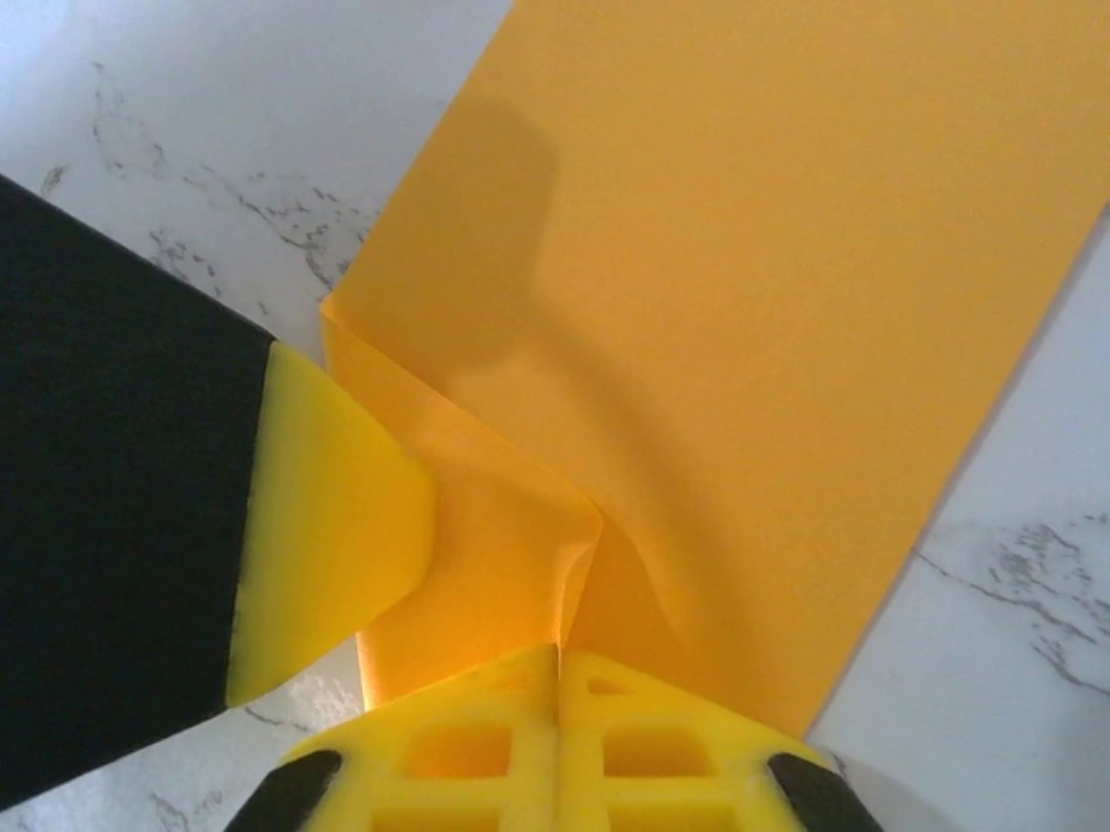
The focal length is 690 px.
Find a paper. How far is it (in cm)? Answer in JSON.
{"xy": [734, 255], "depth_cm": 10.3}
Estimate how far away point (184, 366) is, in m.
0.062
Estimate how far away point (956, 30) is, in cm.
10.1
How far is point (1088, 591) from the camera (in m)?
0.083
